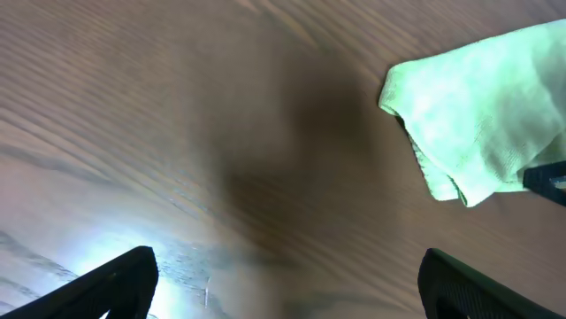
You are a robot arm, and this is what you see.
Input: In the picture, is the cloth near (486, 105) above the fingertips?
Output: yes
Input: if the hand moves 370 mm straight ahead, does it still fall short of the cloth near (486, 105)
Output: no
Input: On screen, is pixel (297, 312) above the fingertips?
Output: no
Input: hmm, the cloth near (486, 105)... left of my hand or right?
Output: right
